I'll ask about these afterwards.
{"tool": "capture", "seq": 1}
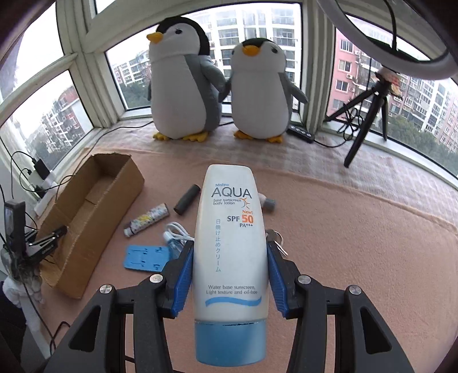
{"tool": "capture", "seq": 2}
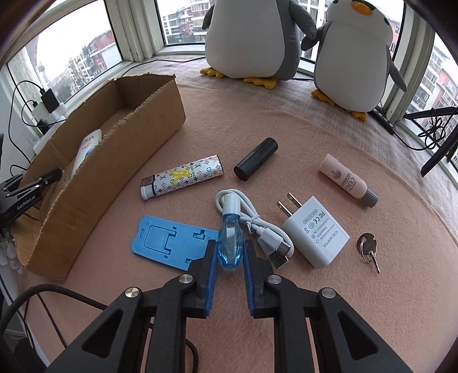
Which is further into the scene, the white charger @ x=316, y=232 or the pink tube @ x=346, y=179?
The pink tube.

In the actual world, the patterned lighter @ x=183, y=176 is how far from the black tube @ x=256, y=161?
68 mm.

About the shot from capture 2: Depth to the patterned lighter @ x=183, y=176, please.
157 mm.

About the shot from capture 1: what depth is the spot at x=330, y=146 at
319 mm.

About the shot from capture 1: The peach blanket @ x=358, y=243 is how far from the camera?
197 mm.

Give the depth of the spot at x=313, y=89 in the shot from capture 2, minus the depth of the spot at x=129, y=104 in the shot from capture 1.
-290 mm.

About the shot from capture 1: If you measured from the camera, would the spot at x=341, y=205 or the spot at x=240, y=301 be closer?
The spot at x=240, y=301.

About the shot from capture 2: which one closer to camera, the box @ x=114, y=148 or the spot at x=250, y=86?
The box @ x=114, y=148.

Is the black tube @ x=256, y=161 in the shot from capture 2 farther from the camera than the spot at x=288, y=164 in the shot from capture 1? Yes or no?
No.

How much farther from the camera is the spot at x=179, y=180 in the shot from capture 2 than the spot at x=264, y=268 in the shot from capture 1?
56 mm.

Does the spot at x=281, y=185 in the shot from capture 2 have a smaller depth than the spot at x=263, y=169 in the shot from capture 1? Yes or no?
Yes.

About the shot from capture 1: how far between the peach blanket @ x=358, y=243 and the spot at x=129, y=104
799 mm.

